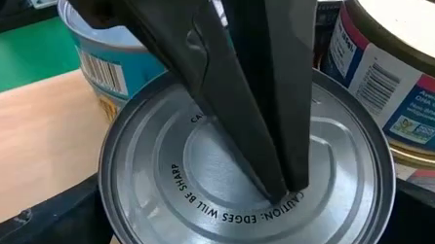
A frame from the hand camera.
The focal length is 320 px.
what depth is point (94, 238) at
0.085 m
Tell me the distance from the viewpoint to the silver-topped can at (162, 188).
0.084 m
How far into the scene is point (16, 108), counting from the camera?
0.172 m
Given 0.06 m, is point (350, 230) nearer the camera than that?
No
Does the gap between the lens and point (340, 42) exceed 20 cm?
No
